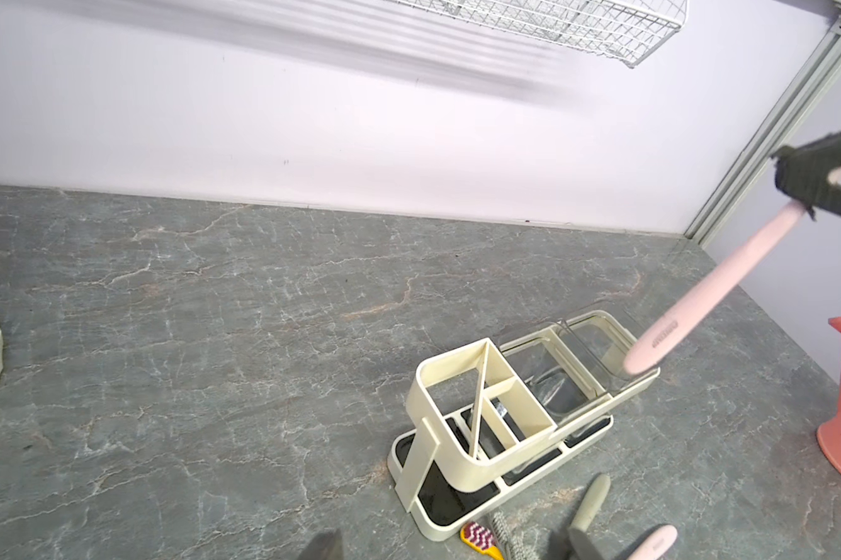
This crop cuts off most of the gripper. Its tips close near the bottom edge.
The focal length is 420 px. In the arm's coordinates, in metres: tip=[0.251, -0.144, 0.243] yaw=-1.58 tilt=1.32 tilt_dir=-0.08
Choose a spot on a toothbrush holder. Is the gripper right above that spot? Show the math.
Toothbrush holder: at (435, 375)
Where the gripper would land: below the picture
Gap right in the picture ≈ 0.031 m
Gap up in the picture ≈ 0.166 m
Picture right, in the arm's axes = (cos(yaw), sin(yaw)) = (cos(-1.58), sin(-1.58)) = (-0.009, -1.000)
Picture up, in the arm's axes = (-sin(yaw), cos(yaw)) = (1.000, -0.009)
Move = gap right × picture right + gap up × picture up = 0.031 × (-0.009, -1.000) + 0.166 × (1.000, -0.009) = (0.166, -0.032) m
Target = tip + move = (0.251, -0.144) + (0.166, -0.032) = (0.417, -0.176) m
Length of the move = √(0.166² + (-0.032)²) = 0.169 m
Lined up (within 0.02 m)? 0.169 ≥ 0.02, so no
